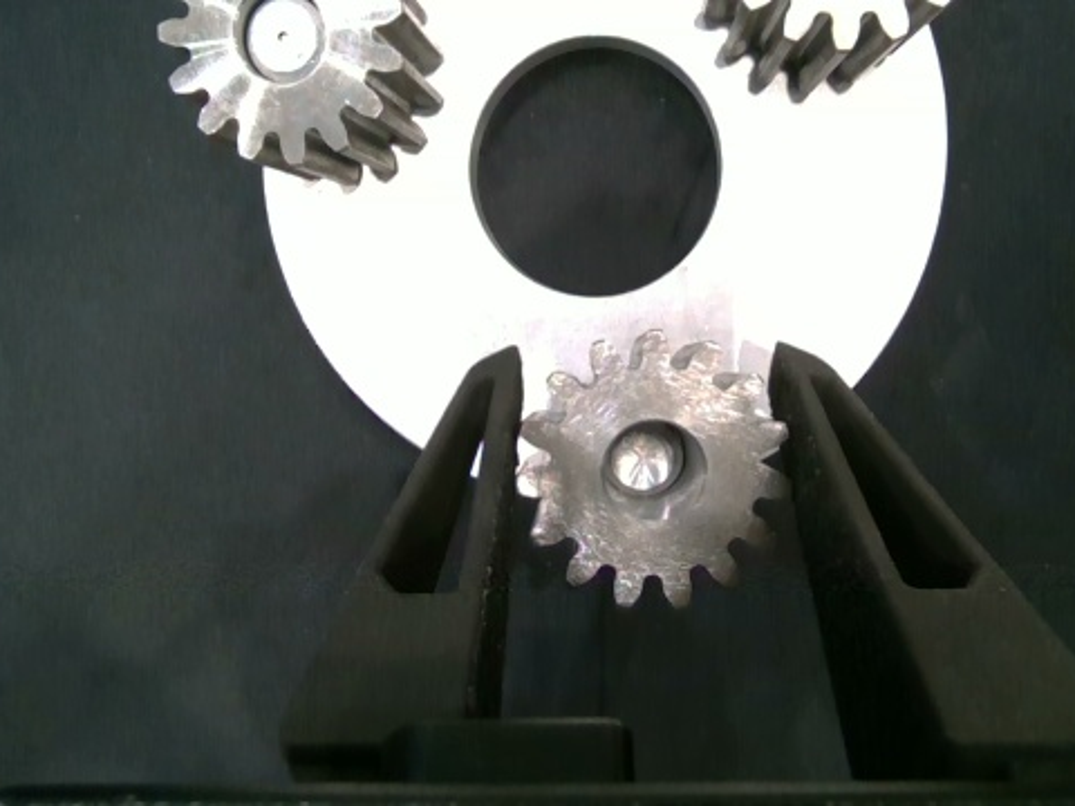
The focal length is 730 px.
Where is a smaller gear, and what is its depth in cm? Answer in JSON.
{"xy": [648, 478], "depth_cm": 11.0}
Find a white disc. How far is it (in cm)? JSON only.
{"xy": [802, 267], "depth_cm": 14.6}
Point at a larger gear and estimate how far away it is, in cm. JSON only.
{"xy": [310, 68], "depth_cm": 11.8}
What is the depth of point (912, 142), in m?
0.14
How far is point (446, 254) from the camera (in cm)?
15.0
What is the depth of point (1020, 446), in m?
0.15
